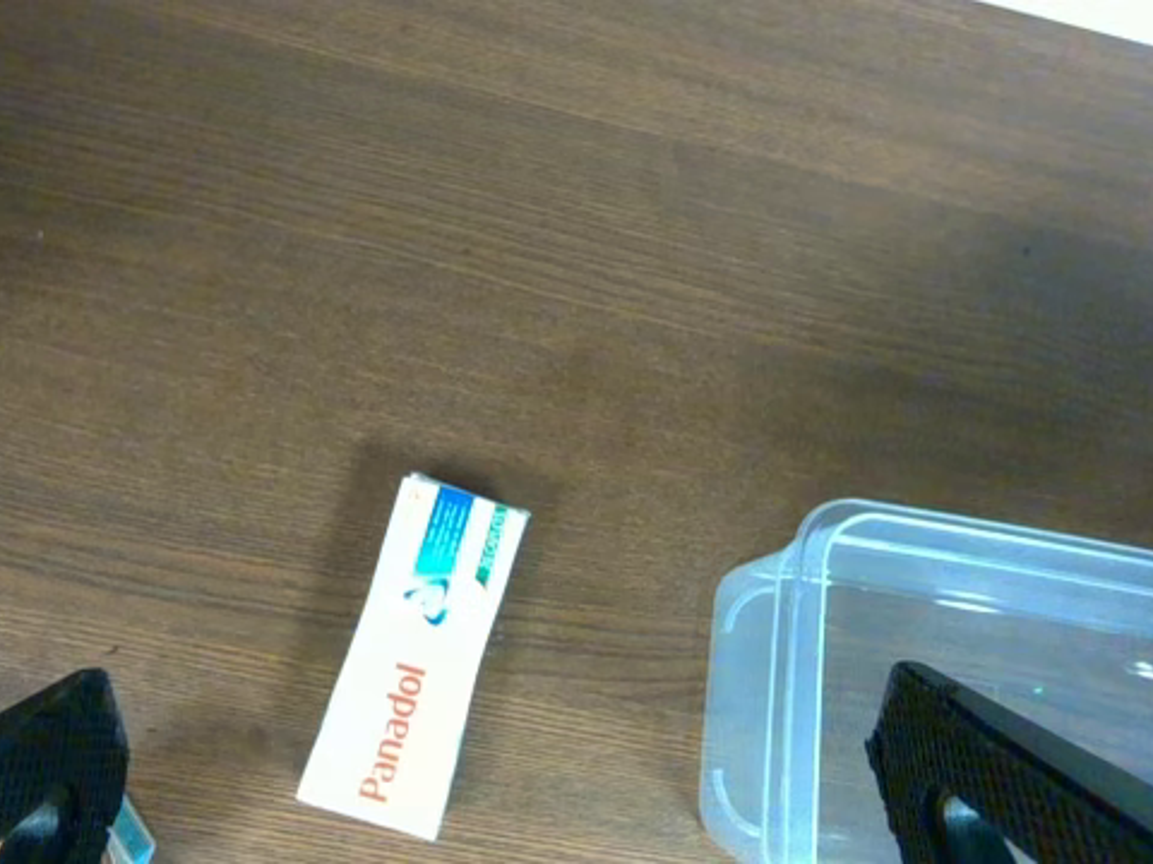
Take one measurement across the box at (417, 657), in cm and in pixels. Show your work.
Actual size ≈ 4.7 cm
Edges: (353, 636), (476, 677)
Size in pixels = sqrt((476 - 353)^2 + (677 - 636)^2) = 130 px
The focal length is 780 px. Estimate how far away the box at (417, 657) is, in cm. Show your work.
Distance = focal length * actual size / size in pixels = 780 * 4.7 / 130 = 28.2 cm
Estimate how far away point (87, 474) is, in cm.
31.3
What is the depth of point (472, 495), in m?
0.30
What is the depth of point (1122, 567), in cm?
26.2
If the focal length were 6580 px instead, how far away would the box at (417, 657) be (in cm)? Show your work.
Distance = focal length * actual size / size in pixels = 6580 * 4.7 / 130 = 237.9 cm
